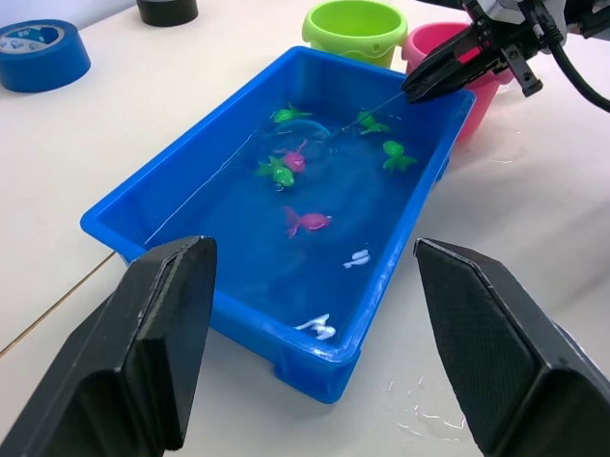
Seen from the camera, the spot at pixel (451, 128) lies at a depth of 29.1 cm.
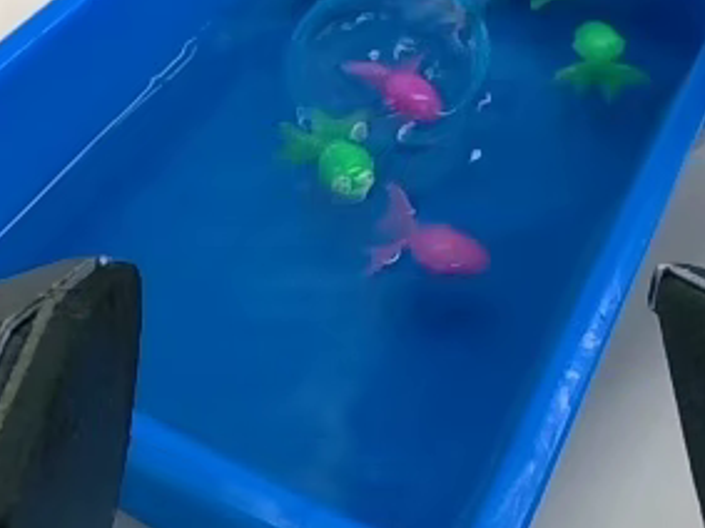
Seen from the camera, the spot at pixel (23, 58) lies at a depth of 28.6 cm.
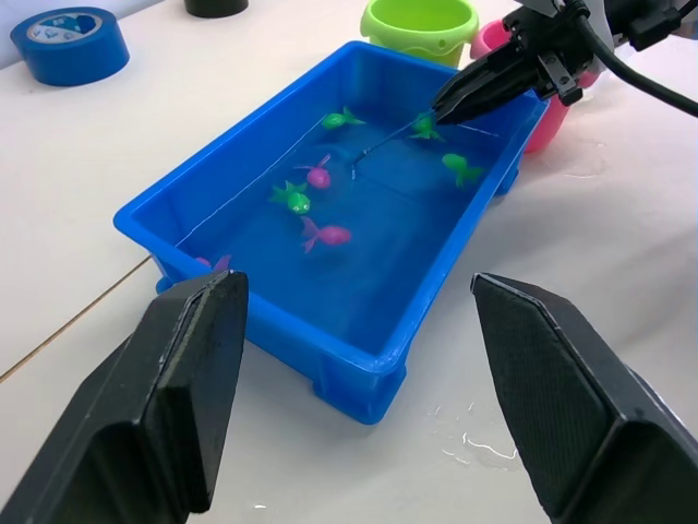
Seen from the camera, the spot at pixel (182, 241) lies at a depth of 30.9 cm.
